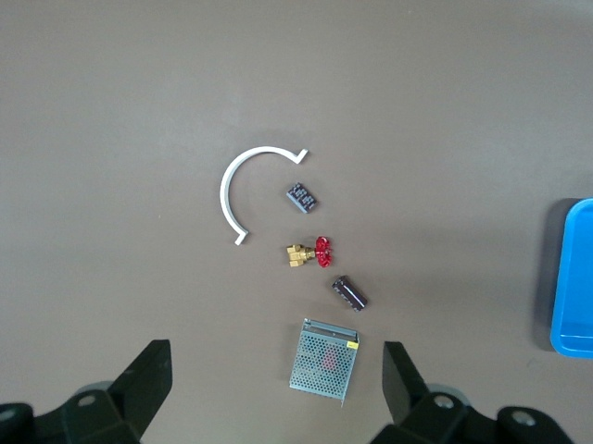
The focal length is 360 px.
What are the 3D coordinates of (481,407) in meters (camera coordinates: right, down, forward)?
(0.328, 0.328, 0.642)

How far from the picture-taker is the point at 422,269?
0.621 meters

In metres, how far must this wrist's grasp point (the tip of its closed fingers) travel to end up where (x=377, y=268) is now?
0.486

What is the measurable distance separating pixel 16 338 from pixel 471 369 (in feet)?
2.854

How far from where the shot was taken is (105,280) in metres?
0.674

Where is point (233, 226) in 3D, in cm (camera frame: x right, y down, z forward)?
(-11.3, 0.1, 61.4)

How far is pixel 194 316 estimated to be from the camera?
66.8cm

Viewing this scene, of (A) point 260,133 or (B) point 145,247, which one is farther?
(B) point 145,247

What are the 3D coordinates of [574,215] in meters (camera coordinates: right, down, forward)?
(0.429, -0.017, 0.554)

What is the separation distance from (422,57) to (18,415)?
64.2 cm

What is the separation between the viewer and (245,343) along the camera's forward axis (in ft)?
2.184

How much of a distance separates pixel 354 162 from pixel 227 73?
0.263 metres

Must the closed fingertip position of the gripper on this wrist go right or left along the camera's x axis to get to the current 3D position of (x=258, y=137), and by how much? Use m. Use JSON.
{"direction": "left", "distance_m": 0.059}

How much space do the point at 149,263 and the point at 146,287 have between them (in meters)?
0.047

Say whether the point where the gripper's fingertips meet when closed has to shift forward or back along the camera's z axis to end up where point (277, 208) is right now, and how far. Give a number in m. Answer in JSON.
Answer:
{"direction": "forward", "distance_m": 0.464}

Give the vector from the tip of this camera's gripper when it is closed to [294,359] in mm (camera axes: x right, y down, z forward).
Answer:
(1, 185, 497)

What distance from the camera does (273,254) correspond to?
64.0 centimetres

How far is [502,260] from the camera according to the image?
1.993 feet

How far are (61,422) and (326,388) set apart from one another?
1.914 ft

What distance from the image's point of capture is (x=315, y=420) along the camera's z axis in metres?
0.673

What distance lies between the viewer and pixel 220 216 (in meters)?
0.639

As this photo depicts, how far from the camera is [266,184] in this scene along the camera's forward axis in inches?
24.60

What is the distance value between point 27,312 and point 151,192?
0.354 metres

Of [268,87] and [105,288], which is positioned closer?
[268,87]

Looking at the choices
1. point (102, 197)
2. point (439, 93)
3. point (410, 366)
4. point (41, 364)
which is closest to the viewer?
point (410, 366)

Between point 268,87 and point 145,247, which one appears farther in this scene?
point 145,247

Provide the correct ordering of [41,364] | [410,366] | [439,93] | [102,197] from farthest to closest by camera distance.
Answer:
[41,364] → [102,197] → [439,93] → [410,366]
